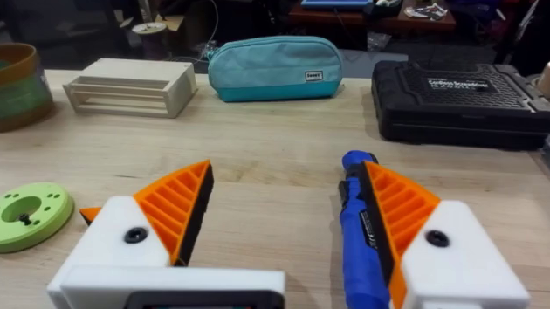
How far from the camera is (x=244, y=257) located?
1.066ft

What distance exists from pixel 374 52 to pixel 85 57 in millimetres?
1309

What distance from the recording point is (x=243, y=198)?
38.9cm

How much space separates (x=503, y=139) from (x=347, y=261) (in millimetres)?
319

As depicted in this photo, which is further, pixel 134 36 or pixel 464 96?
pixel 134 36

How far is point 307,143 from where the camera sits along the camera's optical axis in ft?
1.550

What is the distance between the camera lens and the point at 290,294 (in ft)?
0.966

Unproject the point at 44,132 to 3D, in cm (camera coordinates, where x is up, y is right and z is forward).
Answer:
(3.6, -36.7, 51.0)

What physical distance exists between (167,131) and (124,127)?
0.072 meters

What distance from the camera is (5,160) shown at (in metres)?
0.456

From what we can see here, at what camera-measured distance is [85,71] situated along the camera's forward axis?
562 millimetres

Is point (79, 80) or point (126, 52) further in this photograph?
point (126, 52)

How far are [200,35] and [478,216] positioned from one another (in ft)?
10.405

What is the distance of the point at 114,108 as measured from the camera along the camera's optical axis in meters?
0.543

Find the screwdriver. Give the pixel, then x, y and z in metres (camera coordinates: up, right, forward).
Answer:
[357, 232], at (-0.072, 0.076, 0.296)

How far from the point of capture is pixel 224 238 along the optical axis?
1.127 feet

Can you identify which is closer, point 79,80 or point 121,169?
point 121,169

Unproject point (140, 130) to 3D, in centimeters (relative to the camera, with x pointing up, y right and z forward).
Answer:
(3.8, -21.3, 50.9)
